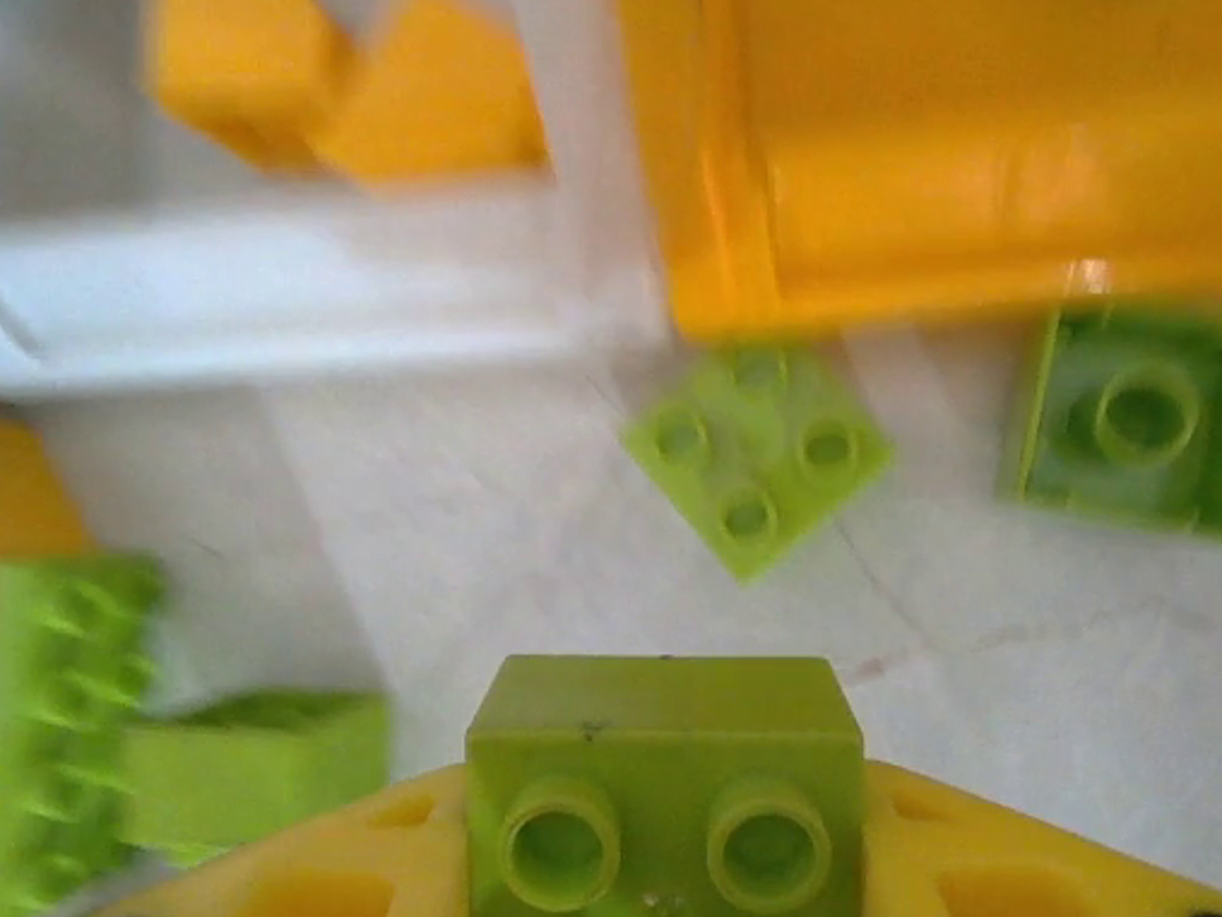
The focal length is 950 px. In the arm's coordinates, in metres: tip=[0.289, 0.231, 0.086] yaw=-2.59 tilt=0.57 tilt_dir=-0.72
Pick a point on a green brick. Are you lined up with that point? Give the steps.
Green brick: pixel (222, 776)
Spot straight below the gripper: (662, 817)
Offset right in the image ≈ -0.078 m
Offset up in the image ≈ -0.009 m, ignoring height (the point only appears above the landing spot because of the viewpoint)
Image right, in the arm's axes = (cos(yaw), sin(yaw)) = (cos(-2.59), sin(-2.59)) = (-0.852, -0.524)
Image up, in the arm's axes = (-sin(yaw), cos(yaw)) = (0.524, -0.852)
Move = offset right * image right + offset up * image up = -0.078 * (-0.852, -0.524) + (-0.009) * (0.524, -0.852) = (0.062, 0.049) m
Goal = tip + move = (0.289, 0.231) + (0.062, 0.049) = (0.351, 0.280) m
Length of the move = sqrt(0.062^2 + 0.049^2) = 0.079 m
Lined up (within 0.02 m)? 0.079 >= 0.02, so no
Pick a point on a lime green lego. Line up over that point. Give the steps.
Lime green lego: pixel (667, 805)
Spot straight below the gripper: (662, 817)
Offset right in the image ≈ 0.004 m
Offset up in the image ≈ 0.007 m
Image right, in the arm's axes = (cos(yaw), sin(yaw)) = (cos(-2.59), sin(-2.59)) = (-0.852, -0.524)
Image up, in the arm's axes = (-sin(yaw), cos(yaw)) = (0.524, -0.852)
Move = offset right * image right + offset up * image up = 0.004 * (-0.852, -0.524) + 0.007 * (0.524, -0.852) = (0.000, -0.008) m
Goal = tip + move = (0.289, 0.231) + (0.000, -0.008) = (0.289, 0.223) m
Length of the move = sqrt(0.000^2 + (-0.008)^2) = 0.008 m
Already lined up (within 0.02 m)? 0.008 < 0.02, so yes
